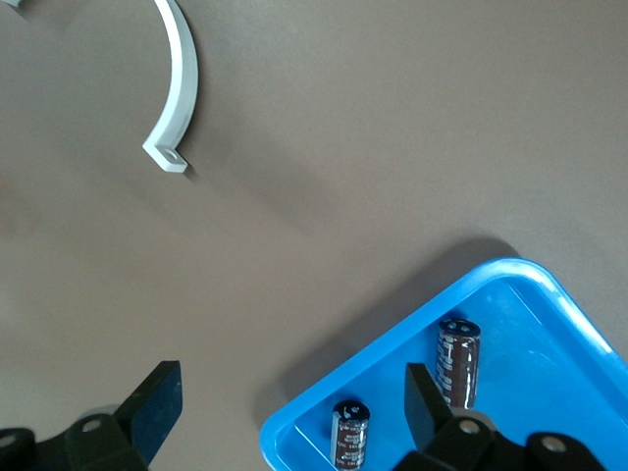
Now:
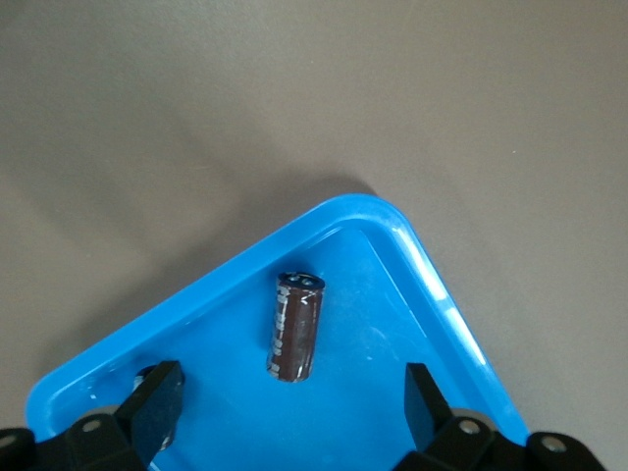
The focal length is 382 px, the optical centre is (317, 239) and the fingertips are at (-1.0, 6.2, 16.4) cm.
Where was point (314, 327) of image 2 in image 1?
[476, 365]
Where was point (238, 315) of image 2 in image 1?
[405, 357]
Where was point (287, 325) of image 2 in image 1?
[455, 366]
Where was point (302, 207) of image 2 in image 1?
[455, 273]
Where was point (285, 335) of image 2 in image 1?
[453, 373]
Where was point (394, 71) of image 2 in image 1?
[520, 146]
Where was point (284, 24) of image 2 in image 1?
[419, 125]
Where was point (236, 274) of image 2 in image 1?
[411, 331]
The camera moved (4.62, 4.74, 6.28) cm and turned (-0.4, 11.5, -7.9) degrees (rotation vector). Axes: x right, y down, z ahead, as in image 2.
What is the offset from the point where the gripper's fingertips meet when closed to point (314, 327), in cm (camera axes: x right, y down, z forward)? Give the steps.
In image 1: (476, 365)
Lens distortion: small
With the camera's turn undone = (476, 365) rotated by (0.4, -11.5, 7.9) degrees = (375, 370)
Disparity in x = 375 - 314 = 61 px
Pixels from centre = 375 - 317 = 58 px
Depth = (focal length * move right - pixels from centre * move ahead) / disparity = (382 * 4.62 - 58 * 6.28) / 61 = (1764.84 - 364.24) / 61 = 1400.6 / 61 = 23.0 cm
Right of the camera = (x - centre x) * depth / focal length = (314 - 317) * 23.0 / 382 = -0.2 cm
Down from the camera = (y - centre y) * depth / focal length = (327 - 239) * 23.0 / 382 = 5.3 cm
Offset = (right, down, depth) - fingertips = (-0.2, 5.3, 23.0) - (-1.0, 6.2, 16.4) = (0.8, -0.9, 6.6) cm
Between the fingers? no
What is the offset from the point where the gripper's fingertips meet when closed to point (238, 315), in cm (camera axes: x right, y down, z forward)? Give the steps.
In image 1: (405, 357)
Lens distortion: small
With the camera's turn undone = (405, 357) rotated by (0.4, -11.5, 7.9) degrees = (311, 357)
Disparity in x = 311 - 238 = 73 px
Pixels from centre = 311 - 317 = -6 px
Depth = (focal length * move right - pixels from centre * move ahead) / disparity = (382 * 4.62 - (-6) * 6.28) / 73 = (1764.84 - (-37.68)) / 73 = 1802.52 / 73 = 24.7 cm
Right of the camera = (x - centre x) * depth / focal length = (238 - 317) * 24.7 / 382 = -5.1 cm
Down from the camera = (y - centre y) * depth / focal length = (315 - 239) * 24.7 / 382 = 4.9 cm
Offset = (right, down, depth) - fingertips = (-5.1, 4.9, 24.7) - (-1.0, 6.2, 16.4) = (-4.1, -1.3, 8.3) cm
Between the fingers? no
